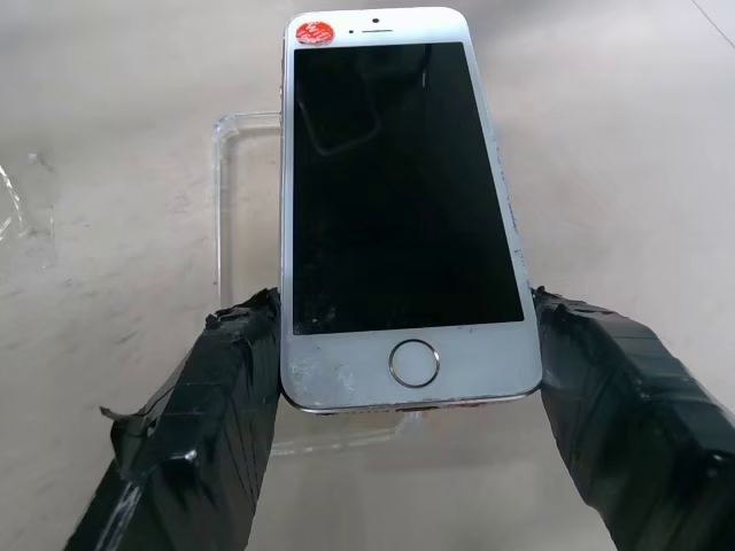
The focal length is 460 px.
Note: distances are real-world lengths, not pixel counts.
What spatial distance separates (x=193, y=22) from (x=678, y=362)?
217 mm

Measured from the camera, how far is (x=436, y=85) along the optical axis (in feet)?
0.409

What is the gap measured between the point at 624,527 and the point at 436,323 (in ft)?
0.148

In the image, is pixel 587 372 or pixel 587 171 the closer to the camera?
pixel 587 372

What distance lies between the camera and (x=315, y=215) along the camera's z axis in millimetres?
106

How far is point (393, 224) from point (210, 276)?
7.6 cm

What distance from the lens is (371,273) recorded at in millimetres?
99

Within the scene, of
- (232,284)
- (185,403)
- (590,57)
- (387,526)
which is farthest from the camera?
(590,57)

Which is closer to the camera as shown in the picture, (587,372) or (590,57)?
(587,372)

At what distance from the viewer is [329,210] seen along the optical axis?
106 mm

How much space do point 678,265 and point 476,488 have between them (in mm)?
109

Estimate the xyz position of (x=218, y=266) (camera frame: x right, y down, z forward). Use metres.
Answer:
(-0.048, -0.003, 0.154)

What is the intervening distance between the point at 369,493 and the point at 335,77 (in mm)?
114

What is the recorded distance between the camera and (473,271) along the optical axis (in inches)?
3.89

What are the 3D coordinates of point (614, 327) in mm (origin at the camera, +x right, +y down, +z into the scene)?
(41, 9, 74)

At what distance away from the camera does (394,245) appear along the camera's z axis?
10.2 centimetres

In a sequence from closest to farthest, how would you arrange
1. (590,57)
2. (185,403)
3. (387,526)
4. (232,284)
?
(185,403)
(387,526)
(232,284)
(590,57)

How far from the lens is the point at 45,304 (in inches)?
5.65

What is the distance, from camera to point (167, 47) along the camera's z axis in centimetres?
19.0

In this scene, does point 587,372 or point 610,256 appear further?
point 610,256

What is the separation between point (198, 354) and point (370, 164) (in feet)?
0.210

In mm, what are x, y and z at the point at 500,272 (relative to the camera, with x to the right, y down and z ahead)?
(30, -1, 98)

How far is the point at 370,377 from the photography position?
89 mm
